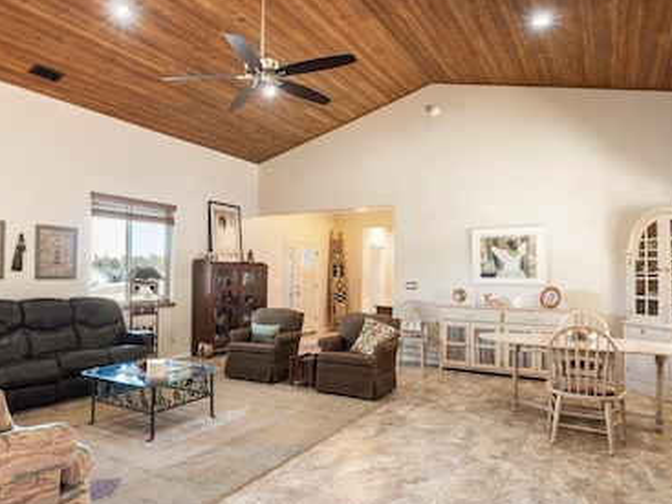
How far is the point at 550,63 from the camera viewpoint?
21.1 feet

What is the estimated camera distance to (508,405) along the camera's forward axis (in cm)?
552

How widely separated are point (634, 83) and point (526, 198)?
5.46 feet

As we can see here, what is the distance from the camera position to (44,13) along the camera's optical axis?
4.20 m

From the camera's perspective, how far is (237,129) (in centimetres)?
758

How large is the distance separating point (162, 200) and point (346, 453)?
4.78 m

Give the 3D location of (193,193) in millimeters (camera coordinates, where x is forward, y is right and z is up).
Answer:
(7772, -2234, 903)

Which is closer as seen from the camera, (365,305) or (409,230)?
(409,230)

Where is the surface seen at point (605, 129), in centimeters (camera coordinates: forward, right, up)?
(707, 319, 148)

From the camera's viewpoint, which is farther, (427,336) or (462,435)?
(427,336)

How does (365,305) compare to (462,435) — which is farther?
(365,305)

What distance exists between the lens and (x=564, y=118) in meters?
7.25

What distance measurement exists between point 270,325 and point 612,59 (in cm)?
467

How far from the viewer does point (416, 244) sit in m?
7.95

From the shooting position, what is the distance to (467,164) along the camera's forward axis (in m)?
7.69

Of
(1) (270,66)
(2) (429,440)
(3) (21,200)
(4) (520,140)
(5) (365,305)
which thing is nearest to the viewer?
(1) (270,66)

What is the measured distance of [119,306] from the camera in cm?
634

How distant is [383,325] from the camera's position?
5834 millimetres

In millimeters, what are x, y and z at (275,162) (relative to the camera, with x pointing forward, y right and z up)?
(9063, -1108, 1559)

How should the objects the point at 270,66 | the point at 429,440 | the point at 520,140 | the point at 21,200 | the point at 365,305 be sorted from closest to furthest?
the point at 270,66, the point at 429,440, the point at 21,200, the point at 520,140, the point at 365,305

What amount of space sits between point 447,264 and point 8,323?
226 inches

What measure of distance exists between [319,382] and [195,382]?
163 centimetres

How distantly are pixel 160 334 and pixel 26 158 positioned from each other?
301 centimetres
